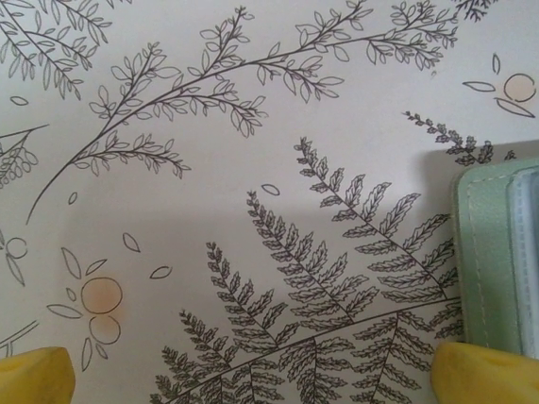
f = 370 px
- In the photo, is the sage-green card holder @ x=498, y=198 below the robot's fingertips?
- No.
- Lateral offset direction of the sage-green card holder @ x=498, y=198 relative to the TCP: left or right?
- Right.
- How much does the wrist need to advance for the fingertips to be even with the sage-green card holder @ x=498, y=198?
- 1.5 cm from the fingertips.
